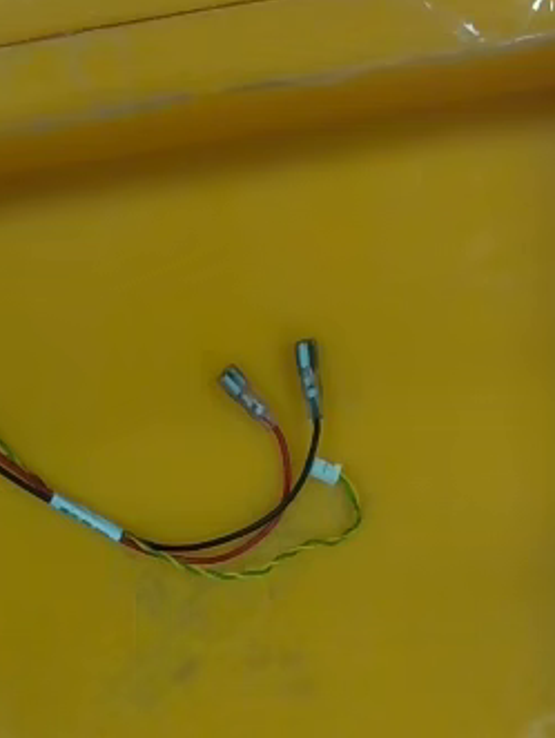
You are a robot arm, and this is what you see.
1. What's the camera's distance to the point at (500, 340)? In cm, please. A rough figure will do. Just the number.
26
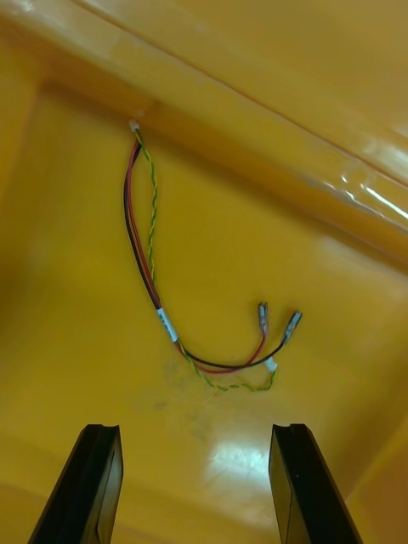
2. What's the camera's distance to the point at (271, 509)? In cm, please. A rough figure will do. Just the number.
25
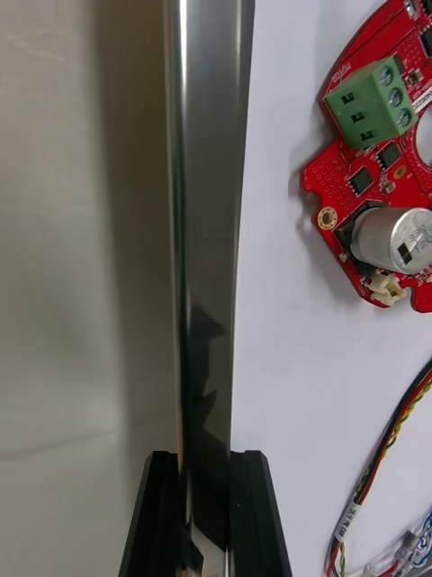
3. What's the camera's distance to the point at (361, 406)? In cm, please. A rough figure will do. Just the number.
16
